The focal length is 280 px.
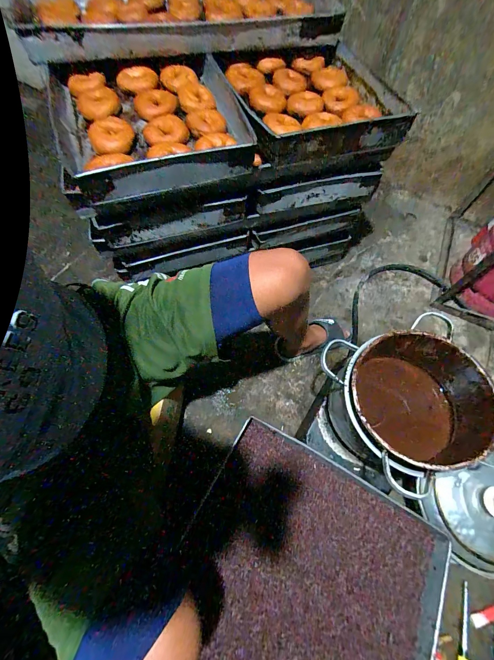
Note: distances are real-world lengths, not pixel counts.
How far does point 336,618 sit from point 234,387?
53.0cm

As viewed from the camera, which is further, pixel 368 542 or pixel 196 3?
pixel 196 3

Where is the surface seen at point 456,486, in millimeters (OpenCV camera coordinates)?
(452, 338, 600)

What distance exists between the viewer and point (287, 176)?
663 millimetres

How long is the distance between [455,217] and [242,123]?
1.134 metres

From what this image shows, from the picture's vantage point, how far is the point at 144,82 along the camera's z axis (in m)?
0.688

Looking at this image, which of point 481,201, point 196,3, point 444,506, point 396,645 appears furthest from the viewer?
point 481,201

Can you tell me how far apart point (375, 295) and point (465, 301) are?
0.313 meters

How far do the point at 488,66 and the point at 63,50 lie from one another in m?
1.197

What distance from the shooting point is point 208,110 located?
65.7 cm

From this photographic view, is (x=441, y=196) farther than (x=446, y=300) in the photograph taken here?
Yes

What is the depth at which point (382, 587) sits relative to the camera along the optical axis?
51.3cm

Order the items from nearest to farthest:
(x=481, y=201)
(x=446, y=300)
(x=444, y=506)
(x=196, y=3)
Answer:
(x=444, y=506), (x=196, y=3), (x=446, y=300), (x=481, y=201)

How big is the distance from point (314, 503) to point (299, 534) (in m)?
0.064

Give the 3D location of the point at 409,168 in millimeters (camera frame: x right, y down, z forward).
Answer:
(762, -755, 1299)

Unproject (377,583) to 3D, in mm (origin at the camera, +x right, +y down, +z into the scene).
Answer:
(241, 468, 515)

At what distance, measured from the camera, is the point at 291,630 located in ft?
1.585

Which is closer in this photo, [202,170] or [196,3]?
[202,170]

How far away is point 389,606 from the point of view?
0.502 m

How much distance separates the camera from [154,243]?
698mm

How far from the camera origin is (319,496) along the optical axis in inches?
22.57

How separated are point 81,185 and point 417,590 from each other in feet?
3.220

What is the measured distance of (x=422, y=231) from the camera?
1.349 m
